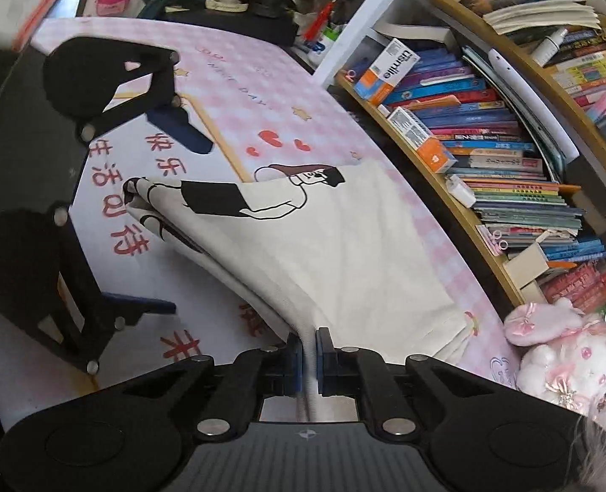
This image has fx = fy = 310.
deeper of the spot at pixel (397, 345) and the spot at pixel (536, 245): the spot at pixel (536, 245)
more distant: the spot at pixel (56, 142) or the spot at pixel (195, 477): the spot at pixel (56, 142)
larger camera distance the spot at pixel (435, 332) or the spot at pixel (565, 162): the spot at pixel (565, 162)
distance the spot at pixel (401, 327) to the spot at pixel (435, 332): 42 millimeters
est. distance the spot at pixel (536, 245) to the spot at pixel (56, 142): 594 millimeters
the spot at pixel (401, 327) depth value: 227 millimeters
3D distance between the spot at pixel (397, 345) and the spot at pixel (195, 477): 194 millimeters
